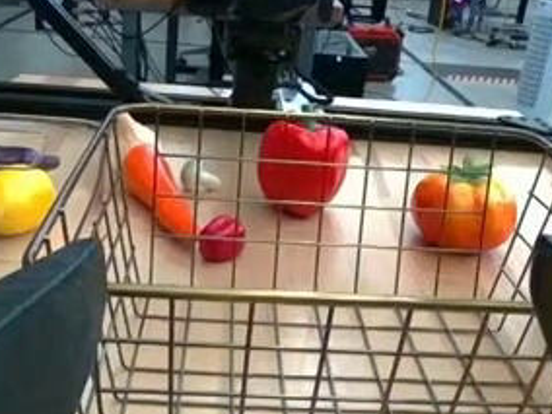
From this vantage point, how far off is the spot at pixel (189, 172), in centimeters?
~59.1 centimeters

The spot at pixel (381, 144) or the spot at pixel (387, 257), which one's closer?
The spot at pixel (387, 257)

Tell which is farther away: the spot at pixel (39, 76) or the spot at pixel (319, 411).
The spot at pixel (39, 76)

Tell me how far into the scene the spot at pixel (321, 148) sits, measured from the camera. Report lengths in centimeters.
~52.7 centimeters

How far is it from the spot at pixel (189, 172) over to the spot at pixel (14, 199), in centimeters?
~17.7 centimeters

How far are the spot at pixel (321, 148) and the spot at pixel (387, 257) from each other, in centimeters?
~10.3 centimeters

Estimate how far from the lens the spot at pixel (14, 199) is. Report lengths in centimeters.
~45.5 centimeters

